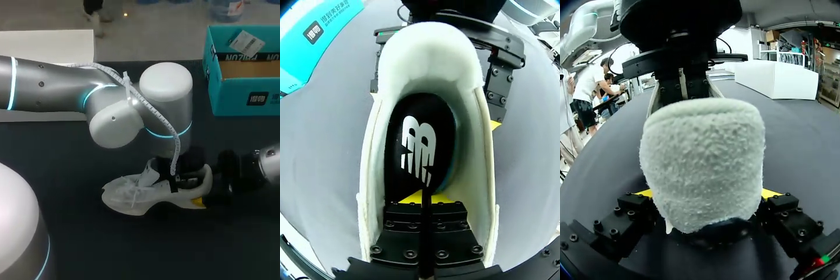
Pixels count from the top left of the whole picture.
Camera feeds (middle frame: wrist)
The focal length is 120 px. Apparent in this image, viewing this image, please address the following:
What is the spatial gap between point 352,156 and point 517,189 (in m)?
0.240

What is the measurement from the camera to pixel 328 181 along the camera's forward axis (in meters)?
0.146

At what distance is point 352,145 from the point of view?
150 mm

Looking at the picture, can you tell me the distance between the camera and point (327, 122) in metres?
0.157

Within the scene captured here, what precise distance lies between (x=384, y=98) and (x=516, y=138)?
17.6 centimetres

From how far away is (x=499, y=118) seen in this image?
8.4 cm

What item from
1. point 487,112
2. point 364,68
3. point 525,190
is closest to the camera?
point 487,112

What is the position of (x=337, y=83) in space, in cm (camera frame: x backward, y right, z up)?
(-16.5, -14.5, 9.9)

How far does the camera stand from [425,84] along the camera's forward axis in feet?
0.262

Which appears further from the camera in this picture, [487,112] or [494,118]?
[494,118]

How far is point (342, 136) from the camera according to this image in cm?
15.2

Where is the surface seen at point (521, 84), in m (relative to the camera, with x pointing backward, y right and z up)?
(-0.148, 0.179, 0.101)

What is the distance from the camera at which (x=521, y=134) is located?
0.138 m

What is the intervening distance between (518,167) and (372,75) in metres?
0.257

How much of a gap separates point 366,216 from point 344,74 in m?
0.220

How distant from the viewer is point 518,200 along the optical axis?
12.6 centimetres

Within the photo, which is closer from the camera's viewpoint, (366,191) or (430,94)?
(366,191)

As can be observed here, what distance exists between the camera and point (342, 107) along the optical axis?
6.21 inches

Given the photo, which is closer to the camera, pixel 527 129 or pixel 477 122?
pixel 477 122

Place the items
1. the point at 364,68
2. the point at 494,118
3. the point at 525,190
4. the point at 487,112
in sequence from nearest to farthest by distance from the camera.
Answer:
the point at 487,112 < the point at 494,118 < the point at 525,190 < the point at 364,68

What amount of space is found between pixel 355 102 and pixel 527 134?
26.4cm

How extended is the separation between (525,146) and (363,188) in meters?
0.207

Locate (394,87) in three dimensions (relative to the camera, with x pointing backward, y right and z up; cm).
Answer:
(-6.7, -1.5, 3.1)
